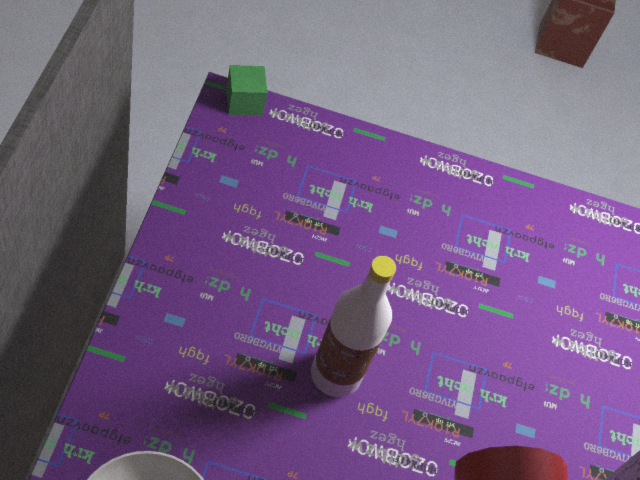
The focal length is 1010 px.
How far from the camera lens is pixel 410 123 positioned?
8.866 feet

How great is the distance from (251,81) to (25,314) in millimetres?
526

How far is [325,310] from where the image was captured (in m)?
1.528

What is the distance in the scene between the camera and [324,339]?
1377mm

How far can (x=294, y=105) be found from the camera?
1.738 meters

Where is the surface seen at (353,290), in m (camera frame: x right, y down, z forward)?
(0.043, 0.065, 1.295)

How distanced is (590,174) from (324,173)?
1.275 meters

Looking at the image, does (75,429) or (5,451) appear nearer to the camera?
(75,429)

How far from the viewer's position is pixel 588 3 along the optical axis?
108.35 inches

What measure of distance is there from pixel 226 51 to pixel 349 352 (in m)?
1.562

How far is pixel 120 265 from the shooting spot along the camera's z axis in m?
2.308

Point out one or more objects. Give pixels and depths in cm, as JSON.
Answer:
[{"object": "cube", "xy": [246, 90], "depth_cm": 166.0}]

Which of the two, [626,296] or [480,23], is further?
[480,23]

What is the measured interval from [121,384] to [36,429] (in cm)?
65.0

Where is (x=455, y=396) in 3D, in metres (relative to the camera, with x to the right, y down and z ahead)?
(0.200, 0.231, 1.488)

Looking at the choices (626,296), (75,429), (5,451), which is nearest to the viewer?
(75,429)

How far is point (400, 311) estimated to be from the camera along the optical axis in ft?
5.087

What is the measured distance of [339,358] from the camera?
4.462 feet
